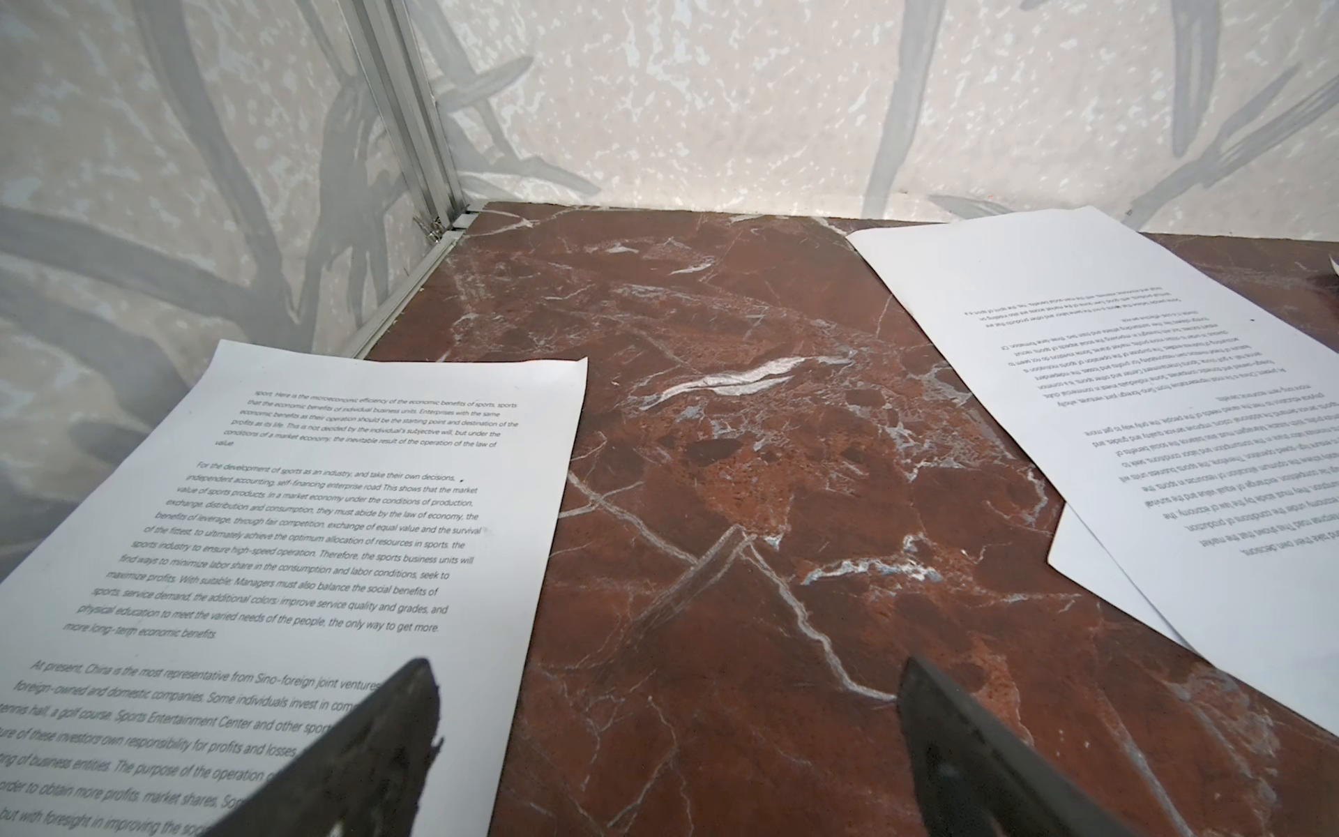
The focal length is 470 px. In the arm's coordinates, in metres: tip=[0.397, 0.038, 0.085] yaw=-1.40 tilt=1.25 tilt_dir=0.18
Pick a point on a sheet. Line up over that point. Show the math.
Sheet: at (318, 533)
Where the gripper would land: (670, 770)
Error right in the image: about -0.151 m
Error up in the image: about 0.082 m
Image right, in the arm's axes = (cos(yaw), sin(yaw)) = (cos(-1.40), sin(-1.40)) = (0.170, -0.985)
Image up, in the arm's axes = (-sin(yaw), cos(yaw)) = (0.985, 0.170)
Move = error right * image right + error up * image up = -0.151 * (0.170, -0.985) + 0.082 * (0.985, 0.170) = (0.055, 0.163) m
Goal = tip + move = (0.397, 0.038) + (0.055, 0.163) = (0.452, 0.201) m
Distance to move = sqrt(0.055^2 + 0.163^2) = 0.172 m
Lined up already (within 0.02 m)? 0.172 >= 0.02, so no
